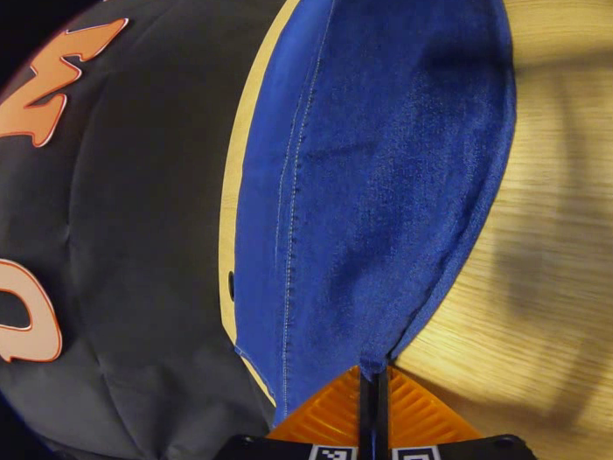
The point at 196,365 lies at roughly 540 millimetres from the camera.
Straight-line distance, the point at 472,241 to the point at 372,388: 87 millimetres.
The point at 196,365 and the point at 376,240 are 603 millimetres apart.
